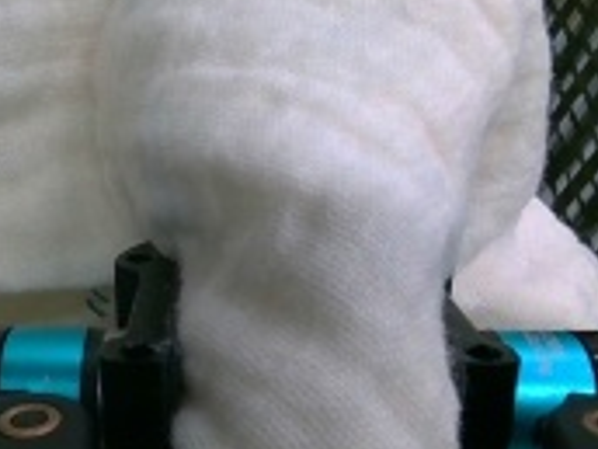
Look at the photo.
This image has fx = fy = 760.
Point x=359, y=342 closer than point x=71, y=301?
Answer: yes
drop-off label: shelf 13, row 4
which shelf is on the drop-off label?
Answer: shelf 13
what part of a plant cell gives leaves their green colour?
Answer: the chloroplasts
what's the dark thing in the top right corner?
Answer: a black mesh or lattice surface
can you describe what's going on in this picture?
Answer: a soft white cloth fills most of the view and bunches up between two black gripper fingers. there are shiny blue parts on the left and right near the bottom. a dark mesh surface shows in the top right corner.
